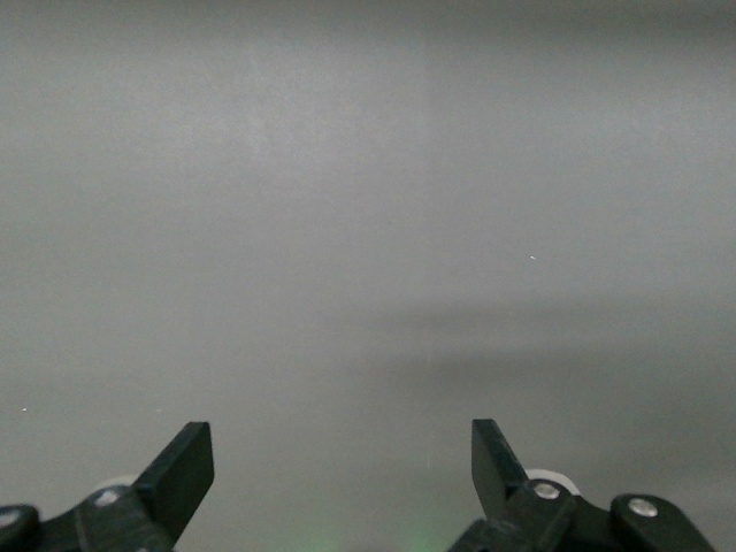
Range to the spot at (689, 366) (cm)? 61.1
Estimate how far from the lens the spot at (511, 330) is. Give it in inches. 23.6
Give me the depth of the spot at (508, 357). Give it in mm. 606
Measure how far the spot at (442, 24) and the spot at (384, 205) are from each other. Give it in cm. 22.5
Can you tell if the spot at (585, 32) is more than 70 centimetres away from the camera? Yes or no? No.
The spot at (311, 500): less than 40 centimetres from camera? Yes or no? No.
